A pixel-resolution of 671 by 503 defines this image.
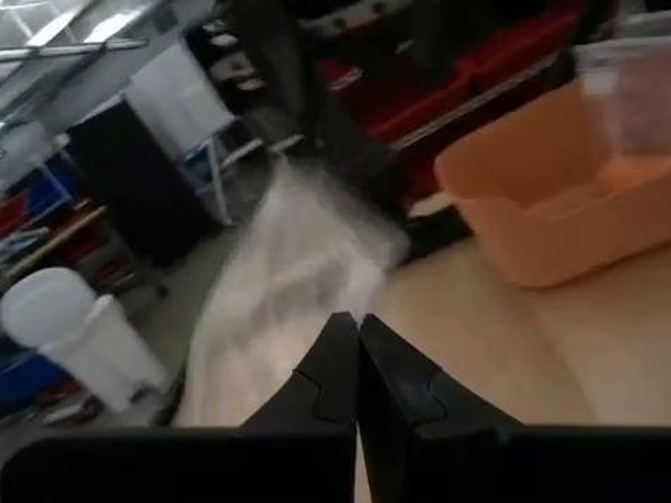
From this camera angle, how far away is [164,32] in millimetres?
4761

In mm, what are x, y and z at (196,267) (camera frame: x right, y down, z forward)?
(-1307, 151, 4194)

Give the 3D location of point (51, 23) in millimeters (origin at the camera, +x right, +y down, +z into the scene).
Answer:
(-2582, -2074, 3980)

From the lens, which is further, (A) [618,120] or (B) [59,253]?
(B) [59,253]

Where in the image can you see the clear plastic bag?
(287, 287)

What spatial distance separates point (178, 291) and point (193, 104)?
1.901 m

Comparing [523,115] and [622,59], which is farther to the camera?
[523,115]

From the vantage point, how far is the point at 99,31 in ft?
14.515

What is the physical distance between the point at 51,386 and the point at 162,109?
9.331 feet

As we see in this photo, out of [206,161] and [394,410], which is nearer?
[394,410]

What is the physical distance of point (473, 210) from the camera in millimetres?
403

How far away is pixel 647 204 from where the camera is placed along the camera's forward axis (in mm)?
370

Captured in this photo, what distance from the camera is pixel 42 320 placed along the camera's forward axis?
2.182 metres

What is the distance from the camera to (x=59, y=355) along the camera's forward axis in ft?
7.594

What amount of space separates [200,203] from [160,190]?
43.0 centimetres

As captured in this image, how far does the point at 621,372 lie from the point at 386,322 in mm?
248

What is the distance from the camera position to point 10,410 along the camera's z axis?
3.233 m

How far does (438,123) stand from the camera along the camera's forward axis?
1.785m
